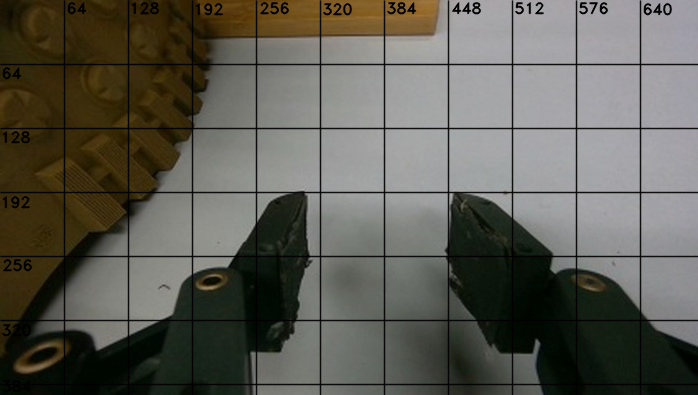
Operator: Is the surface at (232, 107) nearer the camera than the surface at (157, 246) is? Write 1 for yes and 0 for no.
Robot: 0
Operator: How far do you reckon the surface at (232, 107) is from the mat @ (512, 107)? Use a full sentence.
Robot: Going straight from the surface at (232, 107) to the mat @ (512, 107) covers 131 millimetres.
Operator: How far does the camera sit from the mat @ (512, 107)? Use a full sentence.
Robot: From where the picture was taken, the mat @ (512, 107) is about 148 millimetres away.
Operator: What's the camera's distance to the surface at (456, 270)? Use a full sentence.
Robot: The estimated depth of the surface at (456, 270) from the camera is 100 millimetres.
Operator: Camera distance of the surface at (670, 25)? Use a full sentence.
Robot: The distance from the camera to the surface at (670, 25) is 158 millimetres.
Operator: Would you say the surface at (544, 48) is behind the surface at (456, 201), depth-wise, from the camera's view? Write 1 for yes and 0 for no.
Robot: 1
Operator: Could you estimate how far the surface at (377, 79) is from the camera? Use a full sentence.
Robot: Measured from the camera, the surface at (377, 79) is 172 millimetres away.
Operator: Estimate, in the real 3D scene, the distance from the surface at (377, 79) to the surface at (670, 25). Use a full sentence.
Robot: The actual distance between the surface at (377, 79) and the surface at (670, 25) is close to 131 millimetres.
